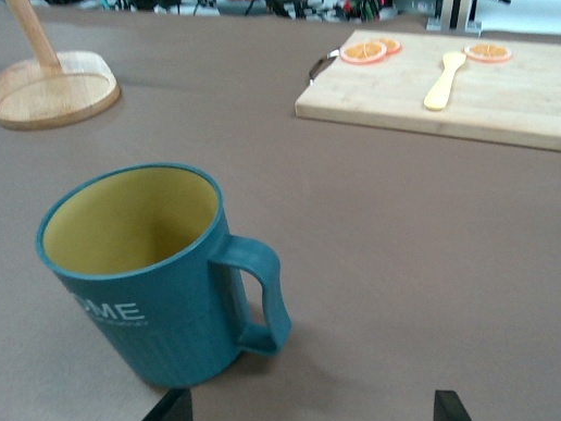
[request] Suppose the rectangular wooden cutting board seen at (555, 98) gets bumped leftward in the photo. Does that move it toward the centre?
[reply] Yes.
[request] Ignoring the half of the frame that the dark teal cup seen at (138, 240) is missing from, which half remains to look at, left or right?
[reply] Left.
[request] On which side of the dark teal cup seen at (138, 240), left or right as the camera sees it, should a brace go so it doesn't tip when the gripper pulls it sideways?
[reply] Right.
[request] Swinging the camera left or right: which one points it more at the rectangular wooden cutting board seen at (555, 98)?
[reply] Right.
